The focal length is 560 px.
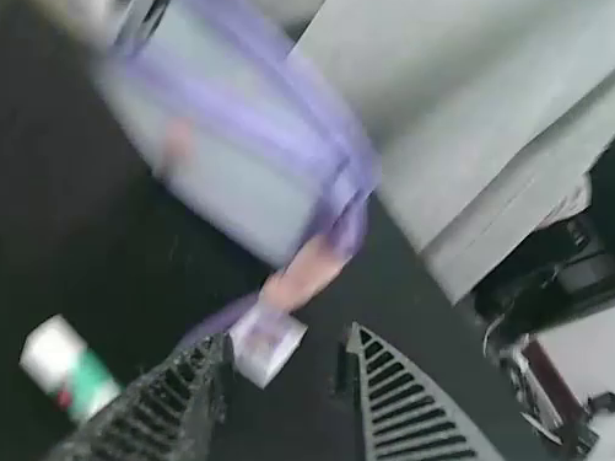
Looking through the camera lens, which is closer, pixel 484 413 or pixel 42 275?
pixel 42 275

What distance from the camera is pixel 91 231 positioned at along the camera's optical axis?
31.2cm

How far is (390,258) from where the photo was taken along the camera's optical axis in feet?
1.486

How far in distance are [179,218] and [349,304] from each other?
0.136m

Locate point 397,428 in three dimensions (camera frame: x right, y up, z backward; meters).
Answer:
(0.015, -0.032, -0.091)

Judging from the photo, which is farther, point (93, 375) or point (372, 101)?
point (372, 101)

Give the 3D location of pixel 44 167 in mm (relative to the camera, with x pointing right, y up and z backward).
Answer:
(-151, 36, -315)

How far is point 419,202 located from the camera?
695mm

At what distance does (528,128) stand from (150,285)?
468 mm

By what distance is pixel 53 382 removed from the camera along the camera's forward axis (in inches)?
10.34

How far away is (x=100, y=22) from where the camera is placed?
0.395 metres

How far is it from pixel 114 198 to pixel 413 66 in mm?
389

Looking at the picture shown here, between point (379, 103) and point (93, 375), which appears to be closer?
point (93, 375)

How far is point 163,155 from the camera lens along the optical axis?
0.371m

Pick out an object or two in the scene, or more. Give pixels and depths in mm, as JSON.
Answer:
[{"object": "white-capped tube", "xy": [69, 371], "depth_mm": 270}]

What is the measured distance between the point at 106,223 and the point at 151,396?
9.49 inches

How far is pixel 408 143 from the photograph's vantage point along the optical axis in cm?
67.0

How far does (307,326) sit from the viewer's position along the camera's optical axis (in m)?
0.370
